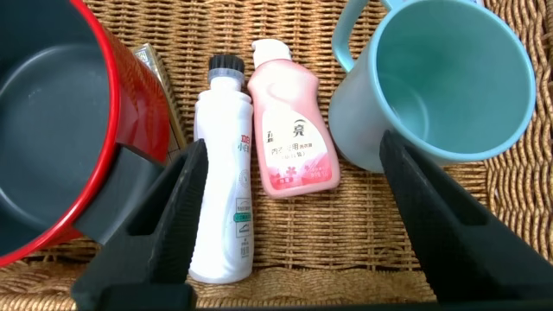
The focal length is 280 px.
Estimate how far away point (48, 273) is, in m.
0.181
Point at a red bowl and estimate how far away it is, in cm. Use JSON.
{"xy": [60, 130], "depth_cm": 17.3}
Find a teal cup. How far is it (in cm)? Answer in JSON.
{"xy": [432, 82], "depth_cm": 17.8}
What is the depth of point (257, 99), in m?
0.195
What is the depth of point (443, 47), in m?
0.156
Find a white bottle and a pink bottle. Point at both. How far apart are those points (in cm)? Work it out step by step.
White bottle: at (223, 181), depth ≈ 17.9 cm
Pink bottle: at (289, 130), depth ≈ 18.4 cm
Gap in the image plane ≈ 5.4 cm
Depth gap = 18.4 - 17.9 = 0.5 cm
Straight-line distance = sqrt(gap in the image plane^2 + depth gap^2) = sqrt(5.4^2 + 0.5^2) = 5.4 cm
